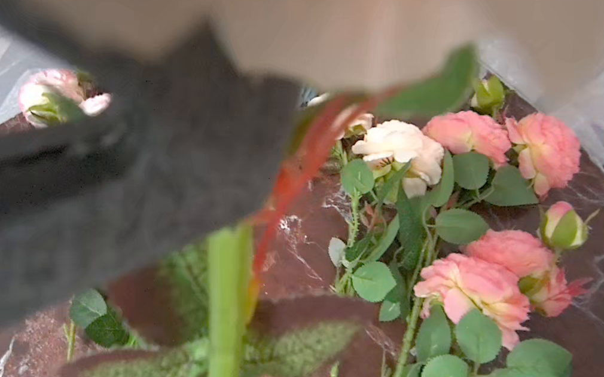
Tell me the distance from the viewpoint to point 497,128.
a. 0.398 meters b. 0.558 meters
a
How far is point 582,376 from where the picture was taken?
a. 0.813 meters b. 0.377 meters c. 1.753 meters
b
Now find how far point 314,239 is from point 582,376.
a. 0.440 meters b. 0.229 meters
b
